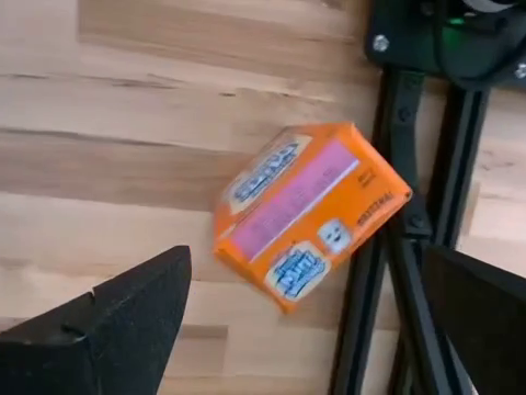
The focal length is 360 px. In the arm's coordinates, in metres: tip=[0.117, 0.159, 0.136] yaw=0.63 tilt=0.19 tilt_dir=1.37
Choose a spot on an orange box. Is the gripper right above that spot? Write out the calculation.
Orange box: pixel (318, 192)
Where the gripper would land: (296, 232)
Offset right in the picture: about 0.008 m
Offset up in the picture: about 0.014 m
Picture right, in the arm's axes = (cos(yaw), sin(yaw)) = (cos(0.63), sin(0.63)) = (0.808, 0.589)
Picture up, in the arm's axes = (-sin(yaw), cos(yaw)) = (-0.589, 0.808)
Move = offset right * picture right + offset up * picture up = 0.008 * (0.808, 0.589) + 0.014 * (-0.589, 0.808) = (-0.002, 0.016) m
New position = tip + move = (0.117, 0.159) + (-0.002, 0.016) = (0.115, 0.175) m
Distance to move = sqrt((-0.002)^2 + 0.016^2) = 0.016 m
Lined up (within 0.02 m)? 0.016 < 0.02, so yes
